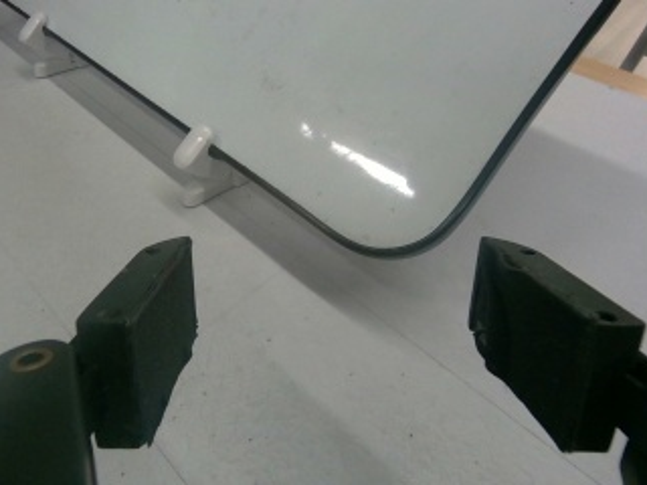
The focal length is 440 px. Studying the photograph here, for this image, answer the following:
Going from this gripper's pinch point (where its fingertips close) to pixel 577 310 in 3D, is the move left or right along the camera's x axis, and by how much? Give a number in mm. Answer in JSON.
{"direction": "right", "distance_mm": 39}

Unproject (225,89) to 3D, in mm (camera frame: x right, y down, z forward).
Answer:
(-46, -71, 202)

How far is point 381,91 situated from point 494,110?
4.3 cm

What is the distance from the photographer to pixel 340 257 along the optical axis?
0.202m

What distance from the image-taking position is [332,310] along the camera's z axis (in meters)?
0.183

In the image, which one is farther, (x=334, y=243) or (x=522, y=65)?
(x=334, y=243)

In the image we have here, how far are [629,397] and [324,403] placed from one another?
10.3 centimetres

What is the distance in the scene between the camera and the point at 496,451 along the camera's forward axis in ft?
0.498

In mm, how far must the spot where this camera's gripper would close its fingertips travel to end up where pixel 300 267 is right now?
85

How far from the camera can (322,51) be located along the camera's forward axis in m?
0.187

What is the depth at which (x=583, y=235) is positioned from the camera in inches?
9.14

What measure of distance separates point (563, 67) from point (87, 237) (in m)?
0.201

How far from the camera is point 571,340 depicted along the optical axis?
7.4cm

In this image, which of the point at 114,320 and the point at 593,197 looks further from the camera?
the point at 593,197

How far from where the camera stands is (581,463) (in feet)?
0.501

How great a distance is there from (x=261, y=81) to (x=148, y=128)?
9.7 centimetres

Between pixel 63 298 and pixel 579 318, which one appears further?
pixel 63 298

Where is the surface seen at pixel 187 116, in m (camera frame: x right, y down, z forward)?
(-0.066, -0.061, 0.207)

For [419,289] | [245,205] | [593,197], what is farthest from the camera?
[593,197]

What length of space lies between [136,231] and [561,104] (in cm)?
30.2

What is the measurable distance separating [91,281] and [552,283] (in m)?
0.170

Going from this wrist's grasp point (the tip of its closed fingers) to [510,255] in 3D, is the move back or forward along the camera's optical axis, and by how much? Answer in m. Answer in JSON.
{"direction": "back", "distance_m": 0.022}

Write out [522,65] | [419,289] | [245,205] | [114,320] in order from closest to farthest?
[114,320] < [522,65] < [419,289] < [245,205]

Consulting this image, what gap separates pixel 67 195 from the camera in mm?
211

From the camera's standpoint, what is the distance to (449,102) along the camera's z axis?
16.3cm

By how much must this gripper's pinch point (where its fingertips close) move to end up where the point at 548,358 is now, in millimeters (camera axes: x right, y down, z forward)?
(38, 14, -34)

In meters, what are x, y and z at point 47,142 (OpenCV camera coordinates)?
(-0.156, -0.057, 0.238)
